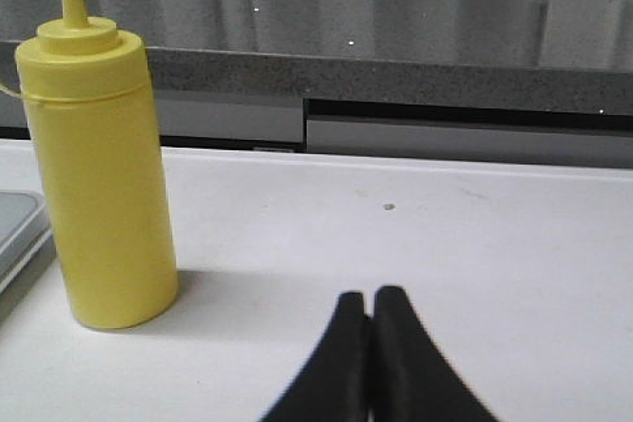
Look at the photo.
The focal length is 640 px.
**Question:** Please give the three-axis offset from the jaws to the yellow seasoning bottle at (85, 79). I need it in centimetres.
**Answer:** 13.9 cm to the left / 0.0 cm up / 20.2 cm forward

**Question:** How far is the fingertip position from the scale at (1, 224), in centimetres?
**Answer:** 37.4 cm

